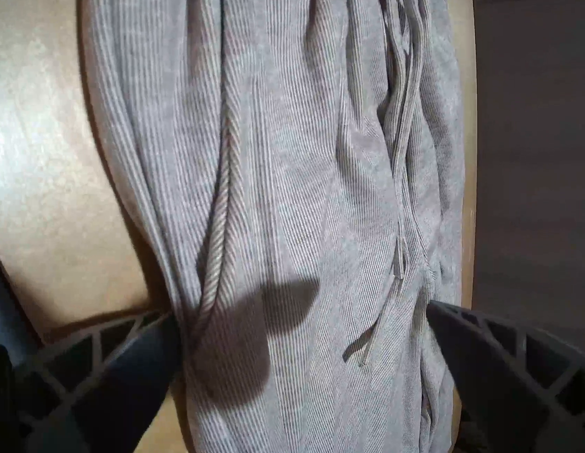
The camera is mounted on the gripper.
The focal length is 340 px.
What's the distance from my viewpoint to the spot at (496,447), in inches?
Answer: 2.8 inches
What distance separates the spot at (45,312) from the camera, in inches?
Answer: 3.4 inches
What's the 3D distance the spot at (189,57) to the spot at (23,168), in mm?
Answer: 58 millimeters
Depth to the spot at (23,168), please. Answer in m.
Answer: 0.079 meters
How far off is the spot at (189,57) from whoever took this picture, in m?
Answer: 0.104 meters
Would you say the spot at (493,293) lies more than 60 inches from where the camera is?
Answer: no
